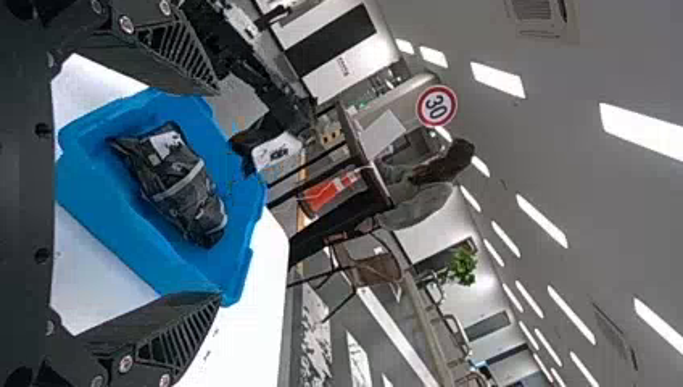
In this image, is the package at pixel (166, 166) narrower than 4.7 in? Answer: yes
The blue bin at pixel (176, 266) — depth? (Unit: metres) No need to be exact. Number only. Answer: 0.36
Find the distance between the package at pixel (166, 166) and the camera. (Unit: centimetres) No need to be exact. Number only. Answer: 43
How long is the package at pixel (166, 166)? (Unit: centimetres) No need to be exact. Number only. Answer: 17
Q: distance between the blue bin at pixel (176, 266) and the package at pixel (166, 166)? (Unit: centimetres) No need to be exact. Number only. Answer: 14
